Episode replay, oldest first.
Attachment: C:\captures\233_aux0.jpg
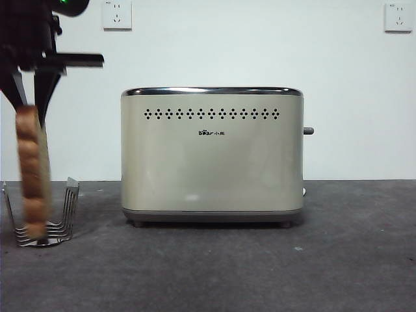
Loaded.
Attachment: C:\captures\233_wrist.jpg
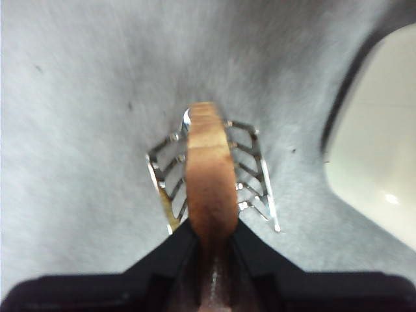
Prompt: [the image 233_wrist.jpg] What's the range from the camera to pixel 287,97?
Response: Roughly 25.0 cm.

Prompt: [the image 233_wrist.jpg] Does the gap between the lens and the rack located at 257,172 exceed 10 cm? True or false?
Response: True.

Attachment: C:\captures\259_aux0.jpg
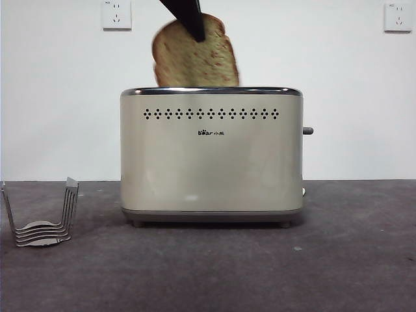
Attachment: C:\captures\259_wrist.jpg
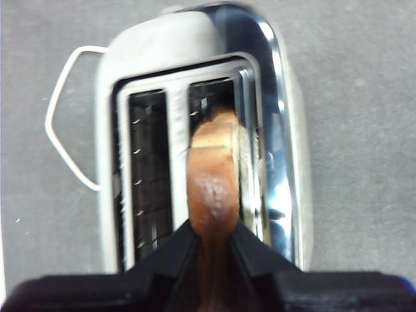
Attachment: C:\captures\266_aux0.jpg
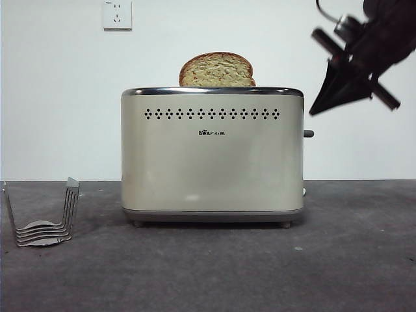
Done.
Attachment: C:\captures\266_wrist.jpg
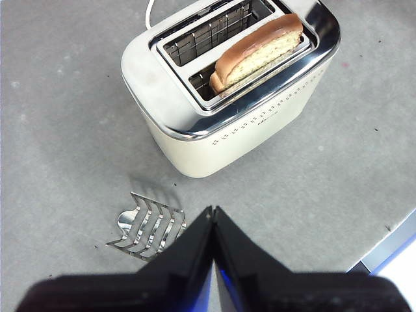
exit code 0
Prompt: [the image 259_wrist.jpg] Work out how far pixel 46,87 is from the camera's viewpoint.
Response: Roughly 50.3 cm.

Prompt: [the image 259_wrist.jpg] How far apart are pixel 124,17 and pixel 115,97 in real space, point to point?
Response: Roughly 26.7 cm.

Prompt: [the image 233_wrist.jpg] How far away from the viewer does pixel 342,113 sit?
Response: Roughly 23.6 cm.

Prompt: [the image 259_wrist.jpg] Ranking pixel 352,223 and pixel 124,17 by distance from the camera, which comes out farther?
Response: Pixel 124,17.

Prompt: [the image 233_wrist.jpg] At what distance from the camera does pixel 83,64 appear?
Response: Roughly 23.0 cm.

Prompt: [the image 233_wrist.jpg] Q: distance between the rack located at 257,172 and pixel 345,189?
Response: Roughly 7.2 cm.

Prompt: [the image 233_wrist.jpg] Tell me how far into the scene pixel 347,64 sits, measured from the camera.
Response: Roughly 24.9 cm.

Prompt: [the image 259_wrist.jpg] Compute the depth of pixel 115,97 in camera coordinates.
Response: Roughly 23.7 cm.

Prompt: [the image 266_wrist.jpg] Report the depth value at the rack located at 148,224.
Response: Roughly 44.7 cm.

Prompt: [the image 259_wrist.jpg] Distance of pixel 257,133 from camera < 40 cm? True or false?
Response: True.

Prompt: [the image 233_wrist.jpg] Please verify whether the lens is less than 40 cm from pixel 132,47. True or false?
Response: True.

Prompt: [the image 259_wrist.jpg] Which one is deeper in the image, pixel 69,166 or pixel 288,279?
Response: Pixel 69,166.

